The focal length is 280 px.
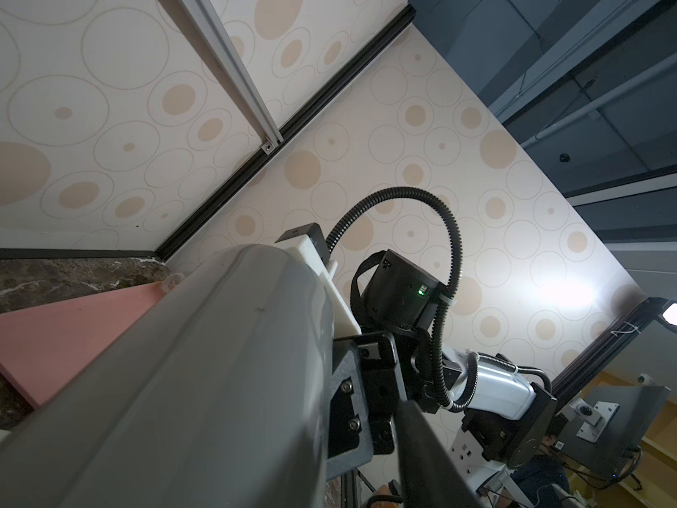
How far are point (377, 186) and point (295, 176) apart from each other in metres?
0.23

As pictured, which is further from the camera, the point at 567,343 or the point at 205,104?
the point at 567,343

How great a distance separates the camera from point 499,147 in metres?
0.80

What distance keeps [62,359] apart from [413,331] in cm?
44.3

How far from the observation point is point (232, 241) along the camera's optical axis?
0.82m

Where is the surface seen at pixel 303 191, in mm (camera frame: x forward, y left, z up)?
(812, 101, 165)

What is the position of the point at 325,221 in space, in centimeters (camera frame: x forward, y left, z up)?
(81.2, 3.8, 8.7)

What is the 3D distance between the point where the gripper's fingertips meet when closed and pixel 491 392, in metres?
0.36

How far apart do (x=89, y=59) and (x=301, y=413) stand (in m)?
0.47

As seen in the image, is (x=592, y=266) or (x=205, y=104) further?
(x=592, y=266)

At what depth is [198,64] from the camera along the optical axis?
45.3cm

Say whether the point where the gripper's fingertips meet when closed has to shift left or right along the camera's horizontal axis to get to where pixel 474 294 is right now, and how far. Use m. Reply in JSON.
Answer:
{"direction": "right", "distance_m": 0.387}

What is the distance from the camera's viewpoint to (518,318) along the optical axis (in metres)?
0.81

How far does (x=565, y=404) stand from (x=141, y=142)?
1175 millimetres

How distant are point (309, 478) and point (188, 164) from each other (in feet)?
2.25

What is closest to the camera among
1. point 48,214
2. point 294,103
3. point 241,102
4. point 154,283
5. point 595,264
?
point 48,214

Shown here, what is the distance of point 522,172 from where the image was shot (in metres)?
0.80

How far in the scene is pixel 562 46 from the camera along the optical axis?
82.43 inches

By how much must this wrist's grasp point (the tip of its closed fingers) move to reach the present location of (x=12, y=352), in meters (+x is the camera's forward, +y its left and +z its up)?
(0.236, 0.375, -0.055)

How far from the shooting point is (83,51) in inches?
13.12

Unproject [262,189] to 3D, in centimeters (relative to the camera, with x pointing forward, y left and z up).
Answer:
(81.4, 21.8, 17.3)

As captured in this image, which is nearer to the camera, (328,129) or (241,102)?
(241,102)

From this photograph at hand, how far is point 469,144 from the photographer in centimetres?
80.1

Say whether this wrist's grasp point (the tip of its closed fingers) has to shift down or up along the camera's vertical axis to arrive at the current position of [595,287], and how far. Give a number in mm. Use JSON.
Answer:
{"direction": "down", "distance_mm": 38}

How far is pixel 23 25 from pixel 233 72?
24.5 cm

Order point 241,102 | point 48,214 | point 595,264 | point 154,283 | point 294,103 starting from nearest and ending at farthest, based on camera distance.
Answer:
1. point 48,214
2. point 241,102
3. point 154,283
4. point 294,103
5. point 595,264

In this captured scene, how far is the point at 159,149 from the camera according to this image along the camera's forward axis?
53.0 cm
